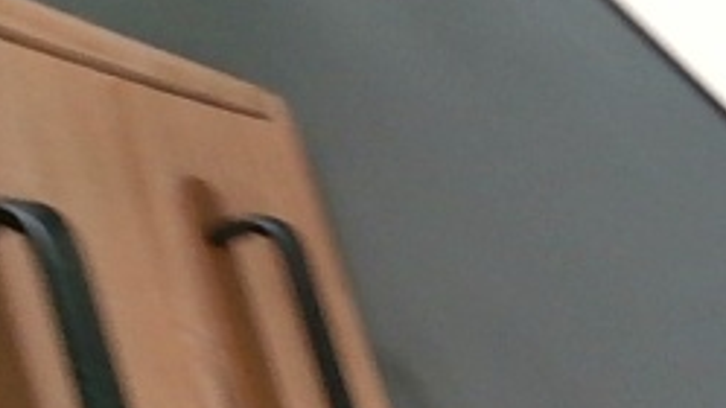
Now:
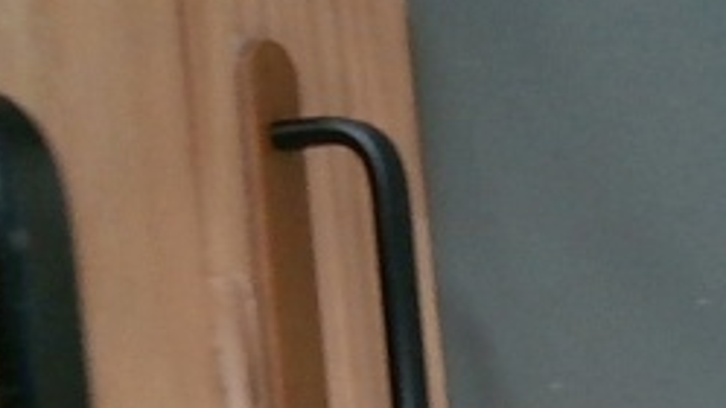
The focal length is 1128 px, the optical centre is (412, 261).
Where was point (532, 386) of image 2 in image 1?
[456, 403]
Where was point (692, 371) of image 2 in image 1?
[568, 360]
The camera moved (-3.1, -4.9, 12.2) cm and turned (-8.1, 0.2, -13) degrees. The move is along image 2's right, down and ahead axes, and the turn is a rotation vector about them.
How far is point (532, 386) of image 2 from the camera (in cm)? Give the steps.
In image 1: (456, 403)
Lens distortion: small
With the camera's turn undone = (456, 403) rotated by (8.1, -0.2, 13) degrees = (437, 250)
Parallax in y = 250 - 386 = -136 px
Pixels from centre = 250 - 261 = -11 px
Depth = (focal length * move down - pixels from centre * move ahead) / parallax = (1128 * (-4.9) - (-11) * 12.2) / (-136) = (-5527.2 - (-134.2)) / (-136) = -5393 / (-136) = 39.7 cm
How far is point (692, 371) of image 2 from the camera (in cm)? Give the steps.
In image 1: (568, 360)
Lens distortion: small
With the camera's turn undone = (568, 360) rotated by (8.1, -0.2, 13) degrees = (555, 234)
Parallax in x = 555 - 692 = -137 px
Pixels from centre = 555 - 412 = 143 px
Depth = (focal length * move right - pixels from centre * move ahead) / parallax = (1128 * (-3.1) - 143 * 12.2) / (-137) = (-3496.8 - 1744.6) / (-137) = -5241.4 / (-137) = 38.3 cm
